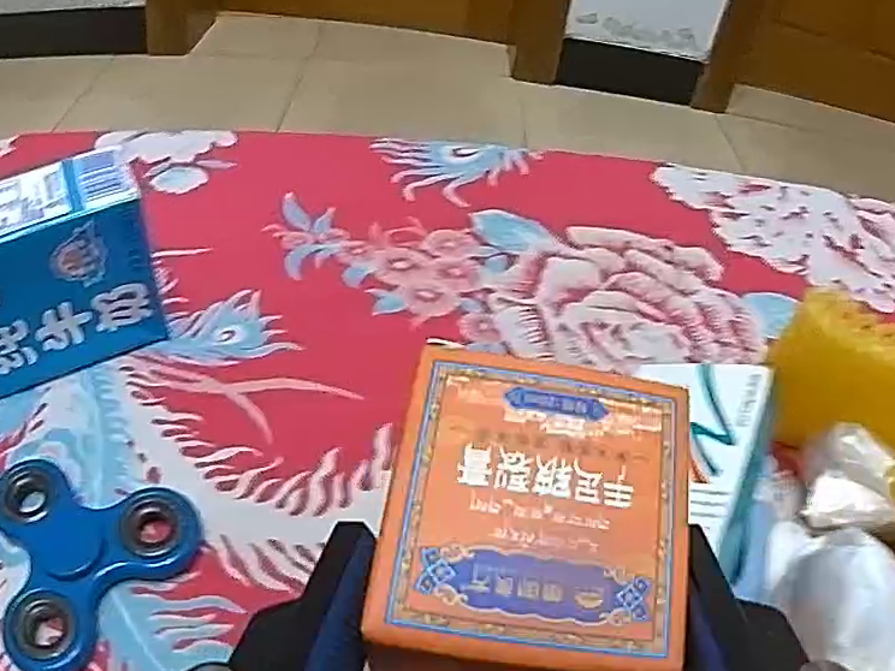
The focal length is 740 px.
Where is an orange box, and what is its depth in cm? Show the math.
Position in the image: (537, 518)
Opposite edges: (386, 494), (687, 546)
Apparent size = √((687 − 386)² + (546 − 494)²) = 305 px
Physical size ≈ 4.3 cm
Distance from the camera = focal length × physical size / apparent size = 740 × 4.3 / 305 = 10.4 cm
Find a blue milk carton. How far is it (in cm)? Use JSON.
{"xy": [18, 290], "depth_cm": 19.7}
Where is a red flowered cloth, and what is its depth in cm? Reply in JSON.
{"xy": [344, 229], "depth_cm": 31.0}
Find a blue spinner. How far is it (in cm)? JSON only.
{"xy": [87, 554], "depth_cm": 17.6}
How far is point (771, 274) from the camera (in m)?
0.343
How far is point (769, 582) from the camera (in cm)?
21.1
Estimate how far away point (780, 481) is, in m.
0.252
